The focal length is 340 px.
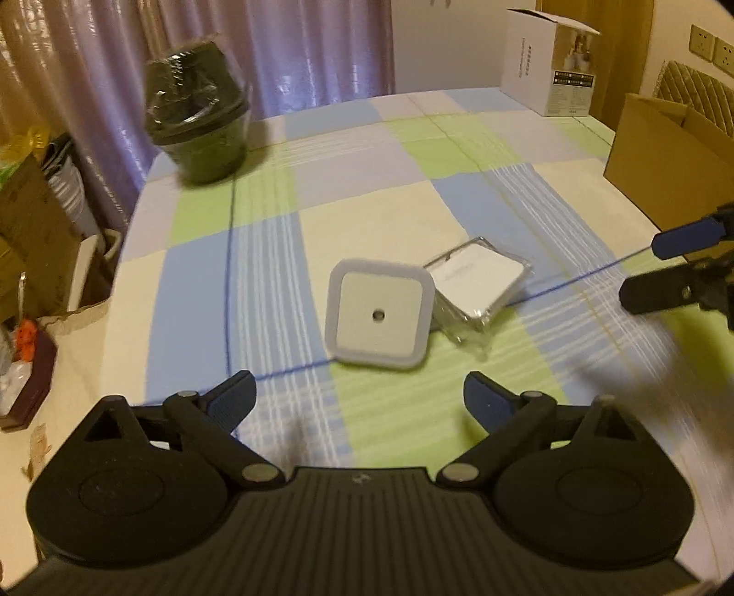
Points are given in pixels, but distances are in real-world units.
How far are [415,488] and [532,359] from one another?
19.8 centimetres

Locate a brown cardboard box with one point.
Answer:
(661, 151)

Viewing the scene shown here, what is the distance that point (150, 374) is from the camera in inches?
9.03

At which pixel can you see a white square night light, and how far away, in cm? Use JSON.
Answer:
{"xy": [379, 317], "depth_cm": 21.0}

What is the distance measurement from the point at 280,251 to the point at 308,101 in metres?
1.247

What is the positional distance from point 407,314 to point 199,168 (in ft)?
1.051

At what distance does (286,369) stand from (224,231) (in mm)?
175

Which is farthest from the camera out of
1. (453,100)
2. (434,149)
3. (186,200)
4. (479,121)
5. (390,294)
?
(453,100)

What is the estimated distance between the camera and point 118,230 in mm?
1287

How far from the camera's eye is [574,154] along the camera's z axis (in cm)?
39.7

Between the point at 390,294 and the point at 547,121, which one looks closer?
the point at 390,294

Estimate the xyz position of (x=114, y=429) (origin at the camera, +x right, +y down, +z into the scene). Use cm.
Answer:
(-7.0, 3.9, 7.3)

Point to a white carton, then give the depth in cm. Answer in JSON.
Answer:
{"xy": [551, 64], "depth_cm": 40.1}

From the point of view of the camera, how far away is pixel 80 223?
96.9 centimetres

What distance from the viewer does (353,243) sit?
11.92 inches

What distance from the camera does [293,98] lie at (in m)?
1.247

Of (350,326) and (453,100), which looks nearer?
(350,326)

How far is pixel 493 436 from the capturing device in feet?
0.242

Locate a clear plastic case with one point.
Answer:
[477,284]

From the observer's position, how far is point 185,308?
0.269 meters

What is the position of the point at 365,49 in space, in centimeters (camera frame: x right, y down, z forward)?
(1.7, -99.1, 114.4)
